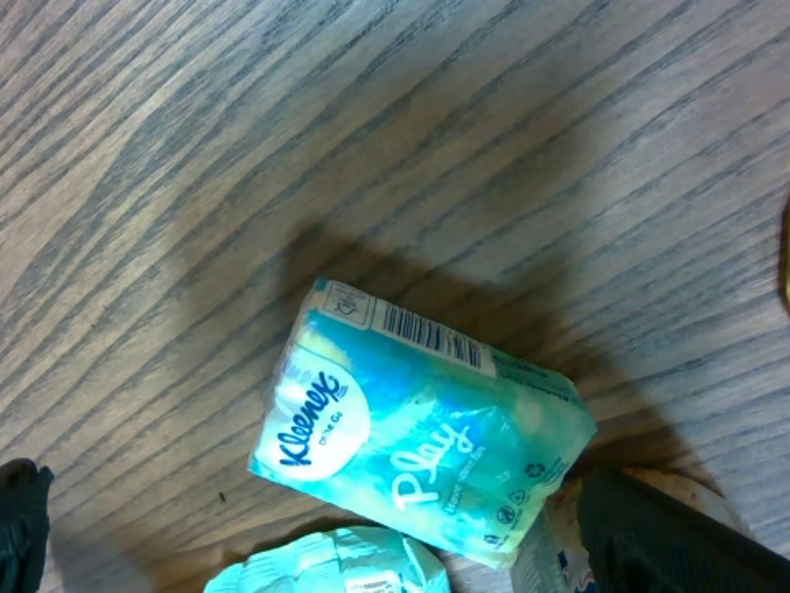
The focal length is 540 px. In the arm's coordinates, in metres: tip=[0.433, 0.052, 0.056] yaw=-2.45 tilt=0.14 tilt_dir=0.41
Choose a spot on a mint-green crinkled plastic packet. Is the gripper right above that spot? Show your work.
Mint-green crinkled plastic packet: pixel (423, 430)
Spot straight below the gripper: (345, 386)
Gap right in the picture ≈ 0.019 m
Gap up in the picture ≈ -0.010 m
Picture right, in the arm's axes = (cos(yaw), sin(yaw)) = (cos(-2.45), sin(-2.45)) = (-0.770, -0.638)
Picture up, in the arm's axes = (-sin(yaw), cos(yaw)) = (0.638, -0.770)
Move = gap right × picture right + gap up × picture up = 0.019 × (-0.770, -0.638) + (-0.010) × (0.638, -0.770) = (-0.021, -0.004) m
Target = tip + move = (0.433, 0.052) + (-0.021, -0.004) = (0.412, 0.048) m
Length of the move = √((-0.021)² + (-0.004)²) = 0.021 m
Lined up (within 0.02 m)? 0.021 ≥ 0.02, so no
